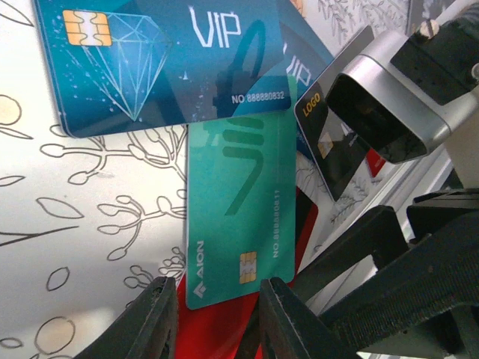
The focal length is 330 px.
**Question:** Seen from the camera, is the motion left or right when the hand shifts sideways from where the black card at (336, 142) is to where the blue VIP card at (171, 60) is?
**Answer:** Left.

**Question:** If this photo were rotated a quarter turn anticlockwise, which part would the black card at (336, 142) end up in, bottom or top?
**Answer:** Top.

